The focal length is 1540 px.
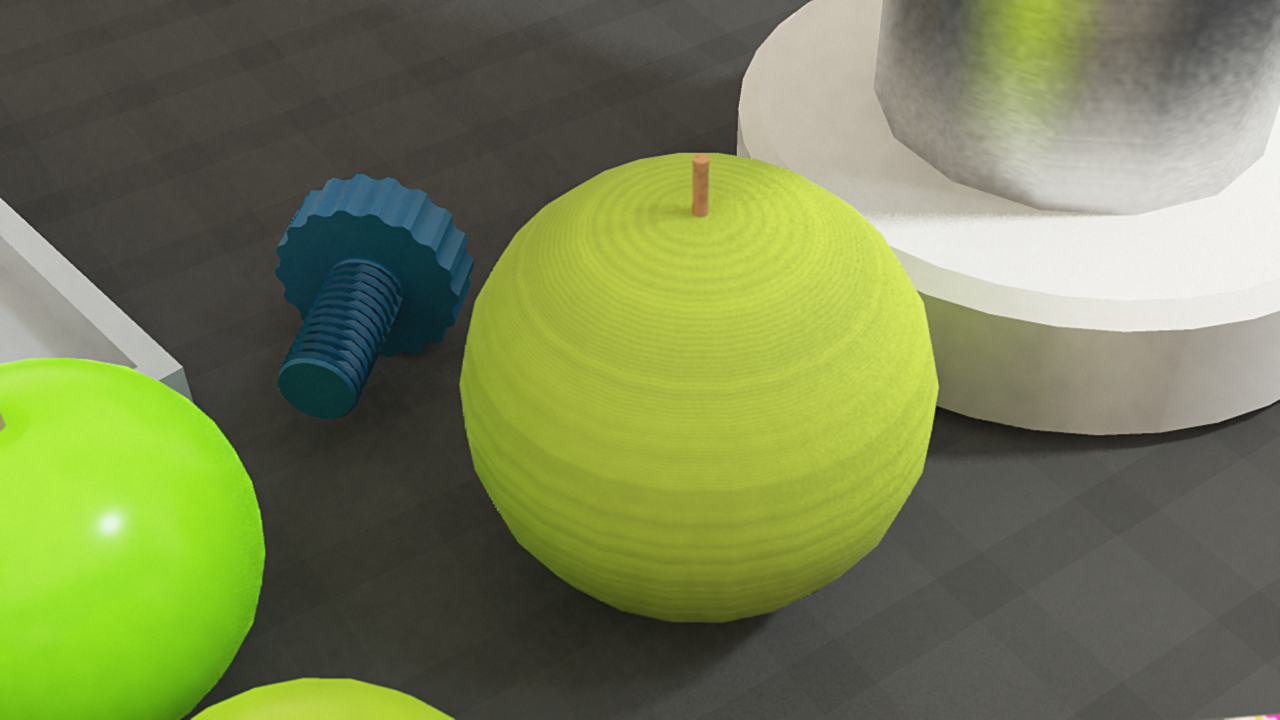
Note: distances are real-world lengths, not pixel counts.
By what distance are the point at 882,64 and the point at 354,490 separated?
0.140 metres

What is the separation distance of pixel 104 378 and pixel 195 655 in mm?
45

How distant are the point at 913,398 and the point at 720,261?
38mm

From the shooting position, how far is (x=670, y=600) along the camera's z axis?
242 millimetres

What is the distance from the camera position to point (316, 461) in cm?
30.2

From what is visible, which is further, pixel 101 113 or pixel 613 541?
pixel 101 113

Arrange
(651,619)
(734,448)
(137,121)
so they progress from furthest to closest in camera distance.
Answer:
1. (137,121)
2. (651,619)
3. (734,448)

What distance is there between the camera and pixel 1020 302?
0.930 ft

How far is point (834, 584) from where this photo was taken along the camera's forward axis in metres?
0.278

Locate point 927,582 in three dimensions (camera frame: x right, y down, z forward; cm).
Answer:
(5.2, 4.0, 27.8)

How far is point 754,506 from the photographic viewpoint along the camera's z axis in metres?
0.228

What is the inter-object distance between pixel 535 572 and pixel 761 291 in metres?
0.081

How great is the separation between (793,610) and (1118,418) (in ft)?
0.249

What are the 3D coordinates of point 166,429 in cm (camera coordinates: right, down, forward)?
(-7.2, 1.1, 23.5)

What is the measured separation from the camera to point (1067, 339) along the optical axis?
0.284m

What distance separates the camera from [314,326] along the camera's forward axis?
0.292 m

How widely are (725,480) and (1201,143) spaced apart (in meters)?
0.129

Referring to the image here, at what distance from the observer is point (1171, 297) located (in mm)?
281

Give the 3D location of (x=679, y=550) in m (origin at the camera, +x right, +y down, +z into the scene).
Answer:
(0.006, 0.029, 0.231)

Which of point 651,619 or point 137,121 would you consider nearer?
point 651,619

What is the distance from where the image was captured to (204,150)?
38.0 cm

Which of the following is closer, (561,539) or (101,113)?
(561,539)

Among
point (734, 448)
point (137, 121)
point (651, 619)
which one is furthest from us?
point (137, 121)
